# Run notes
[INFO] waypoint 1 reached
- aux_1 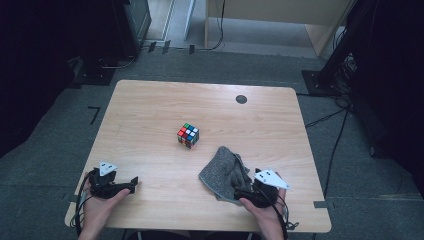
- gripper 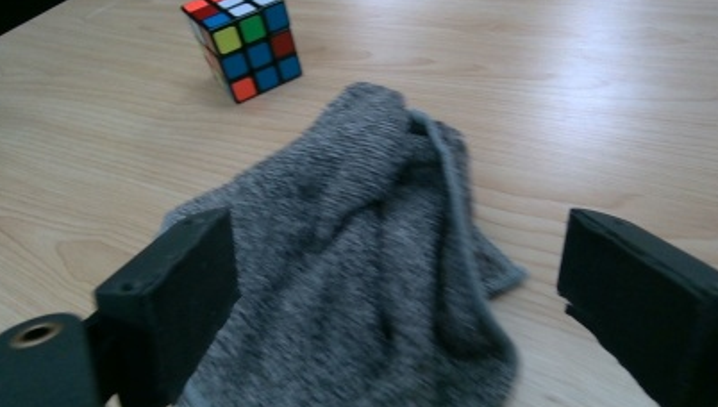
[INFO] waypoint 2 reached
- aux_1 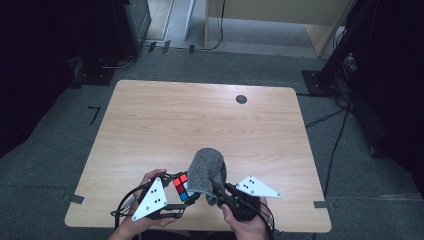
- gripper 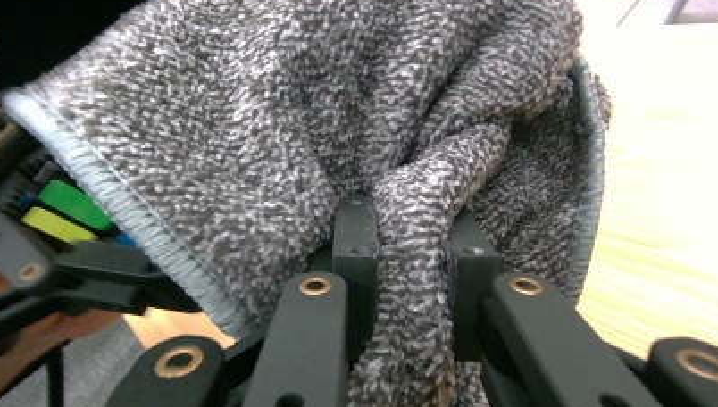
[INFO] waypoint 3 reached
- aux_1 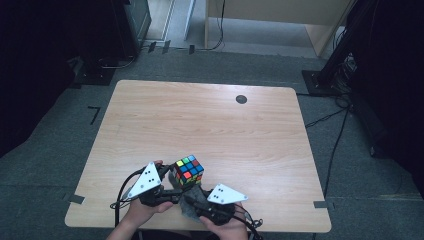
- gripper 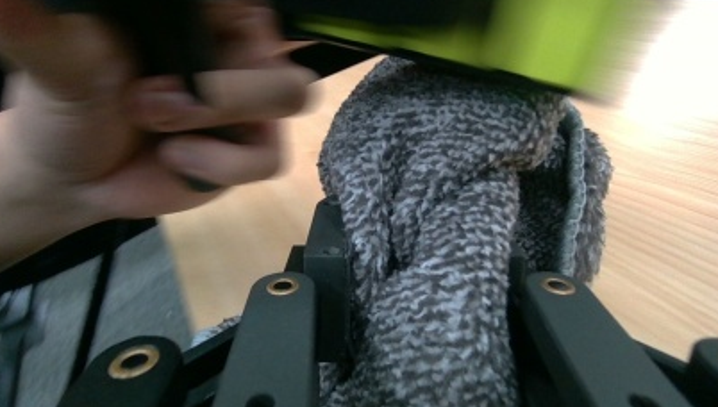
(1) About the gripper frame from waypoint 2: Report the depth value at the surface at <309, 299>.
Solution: It's roughly 2.6 inches from the lens.
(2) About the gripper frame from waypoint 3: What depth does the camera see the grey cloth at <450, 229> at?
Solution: Around 2.9 inches.
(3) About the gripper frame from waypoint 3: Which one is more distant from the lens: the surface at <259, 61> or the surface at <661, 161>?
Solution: the surface at <661, 161>
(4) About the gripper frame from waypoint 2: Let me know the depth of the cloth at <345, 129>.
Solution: About 3.7 inches.
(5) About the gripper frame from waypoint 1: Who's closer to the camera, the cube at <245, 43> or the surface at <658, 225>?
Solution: The nearer one is the surface at <658, 225>.
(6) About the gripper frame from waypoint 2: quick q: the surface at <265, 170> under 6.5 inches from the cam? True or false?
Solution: true
